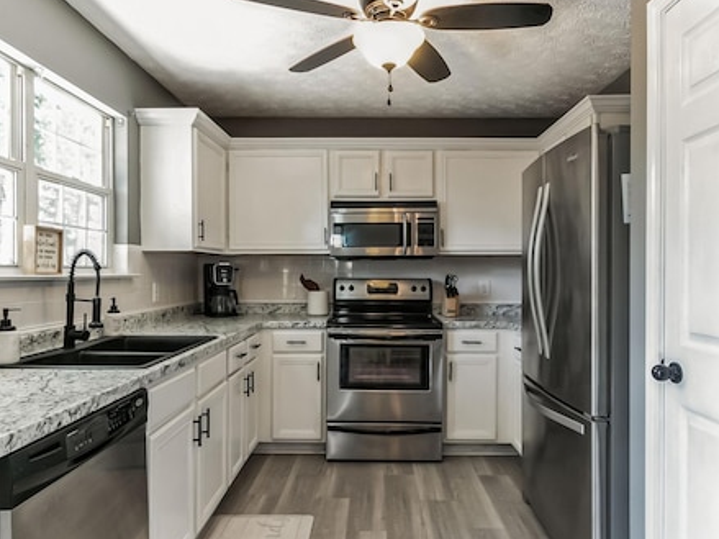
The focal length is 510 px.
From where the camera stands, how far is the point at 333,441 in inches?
132

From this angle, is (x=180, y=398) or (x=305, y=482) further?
(x=305, y=482)

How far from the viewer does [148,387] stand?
1714 mm

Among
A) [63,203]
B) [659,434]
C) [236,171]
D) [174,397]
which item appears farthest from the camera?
[236,171]

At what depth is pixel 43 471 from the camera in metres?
1.12

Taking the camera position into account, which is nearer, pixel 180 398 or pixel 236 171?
pixel 180 398

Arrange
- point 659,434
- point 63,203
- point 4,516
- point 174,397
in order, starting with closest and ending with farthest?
point 4,516 → point 659,434 → point 174,397 → point 63,203

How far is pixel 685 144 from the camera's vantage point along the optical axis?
4.77 ft

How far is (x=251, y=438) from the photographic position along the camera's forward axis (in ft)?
10.7

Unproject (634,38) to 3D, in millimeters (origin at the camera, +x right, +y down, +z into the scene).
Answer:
(959, -802, 1756)

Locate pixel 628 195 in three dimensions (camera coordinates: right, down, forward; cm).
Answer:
(100, -27, 187)

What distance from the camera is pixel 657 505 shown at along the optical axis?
1.56m

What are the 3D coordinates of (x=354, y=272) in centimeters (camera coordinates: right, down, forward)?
(-3, 3, 411)

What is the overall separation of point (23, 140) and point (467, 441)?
117 inches

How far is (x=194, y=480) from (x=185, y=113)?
2064 mm

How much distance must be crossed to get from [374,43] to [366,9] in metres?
0.13

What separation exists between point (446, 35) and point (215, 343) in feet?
6.35

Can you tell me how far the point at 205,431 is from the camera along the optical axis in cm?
234

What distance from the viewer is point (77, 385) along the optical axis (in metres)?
1.47

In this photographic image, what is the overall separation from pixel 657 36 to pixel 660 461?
132cm

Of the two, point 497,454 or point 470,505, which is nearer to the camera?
point 470,505

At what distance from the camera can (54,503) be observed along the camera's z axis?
1.16m

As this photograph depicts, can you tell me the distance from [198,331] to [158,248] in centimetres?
70
